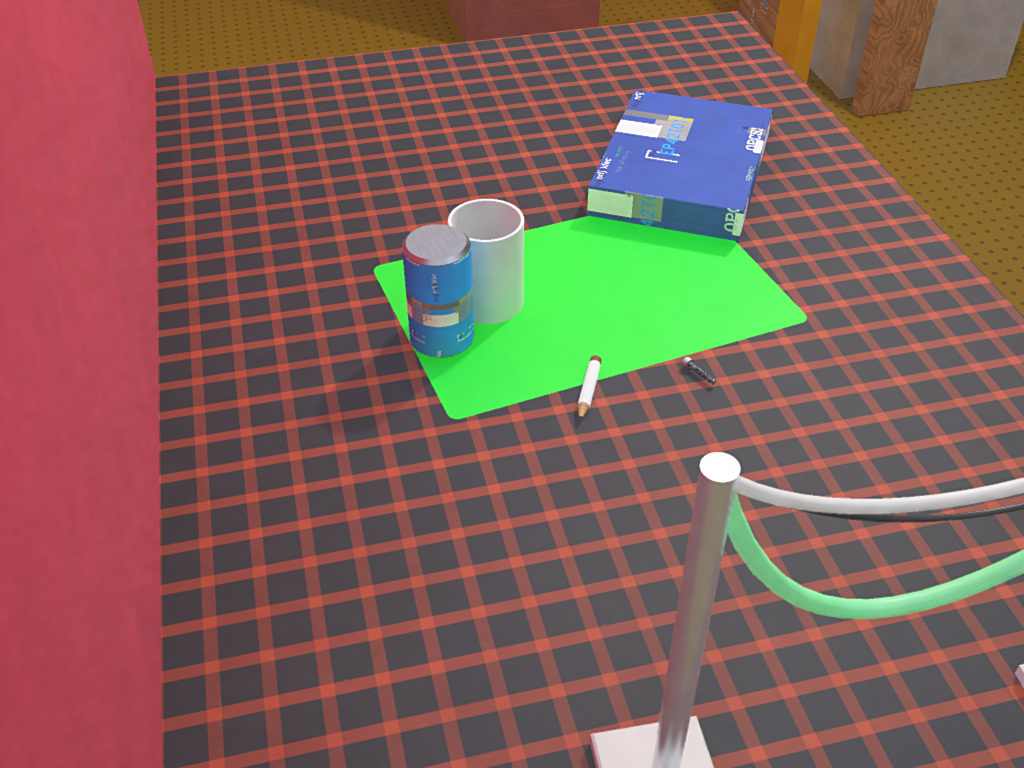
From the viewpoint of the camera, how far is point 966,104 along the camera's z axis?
2911 millimetres

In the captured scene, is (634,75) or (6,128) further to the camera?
(634,75)

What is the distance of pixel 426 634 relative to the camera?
0.861 metres

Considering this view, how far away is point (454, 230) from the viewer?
1.056 metres

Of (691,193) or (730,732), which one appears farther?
(691,193)

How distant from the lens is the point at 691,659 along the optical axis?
2.073 ft

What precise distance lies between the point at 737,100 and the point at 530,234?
0.426 m

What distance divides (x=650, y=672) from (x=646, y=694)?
0.064 ft

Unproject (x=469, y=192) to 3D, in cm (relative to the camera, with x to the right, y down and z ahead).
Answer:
(-5.2, -23.2, 132.9)

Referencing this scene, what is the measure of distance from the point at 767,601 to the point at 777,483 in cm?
13.2

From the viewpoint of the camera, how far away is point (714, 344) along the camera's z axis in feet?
3.667

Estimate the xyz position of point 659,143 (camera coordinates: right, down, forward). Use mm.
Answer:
(179, -292, 1330)

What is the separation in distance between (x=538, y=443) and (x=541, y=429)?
0.73 inches

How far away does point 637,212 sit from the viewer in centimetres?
126.6

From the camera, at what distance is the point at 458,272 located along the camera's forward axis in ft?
3.401

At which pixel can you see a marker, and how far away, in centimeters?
(589, 385), 105.6 centimeters

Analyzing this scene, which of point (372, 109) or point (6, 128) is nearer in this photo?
point (6, 128)

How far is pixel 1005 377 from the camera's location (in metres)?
1.079

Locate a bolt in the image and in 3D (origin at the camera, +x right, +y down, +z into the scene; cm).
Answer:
(689, 364), at (17.6, -1.9, 108.4)
